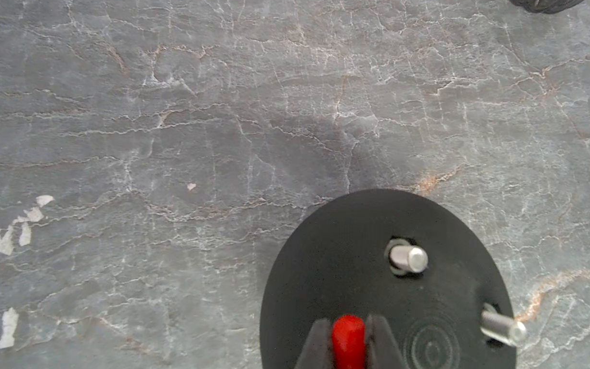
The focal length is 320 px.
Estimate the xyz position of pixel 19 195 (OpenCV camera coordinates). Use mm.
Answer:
(-168, 4, 231)

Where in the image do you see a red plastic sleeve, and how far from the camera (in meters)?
[348, 365], 0.082 meters

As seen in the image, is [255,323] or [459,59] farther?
[459,59]

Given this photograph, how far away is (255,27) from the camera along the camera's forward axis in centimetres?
25.6

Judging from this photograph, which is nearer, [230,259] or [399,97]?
[230,259]

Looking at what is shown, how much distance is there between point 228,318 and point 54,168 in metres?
0.14

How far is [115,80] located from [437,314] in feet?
0.81

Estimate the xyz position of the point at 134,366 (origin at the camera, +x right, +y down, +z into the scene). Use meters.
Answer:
(-0.091, 0.098, 0.216)

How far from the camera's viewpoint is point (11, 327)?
0.719ft

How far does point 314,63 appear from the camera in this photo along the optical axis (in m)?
0.25

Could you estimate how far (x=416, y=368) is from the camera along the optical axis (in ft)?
0.37

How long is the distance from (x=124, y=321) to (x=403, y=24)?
28.5cm

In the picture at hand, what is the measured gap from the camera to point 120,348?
0.714 ft

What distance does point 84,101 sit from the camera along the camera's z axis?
24.2 cm

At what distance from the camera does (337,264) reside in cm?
13.1

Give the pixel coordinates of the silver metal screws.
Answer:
(409,258)

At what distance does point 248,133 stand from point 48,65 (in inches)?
5.58

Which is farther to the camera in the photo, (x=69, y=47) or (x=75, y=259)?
(x=69, y=47)

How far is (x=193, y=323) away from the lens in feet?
0.72
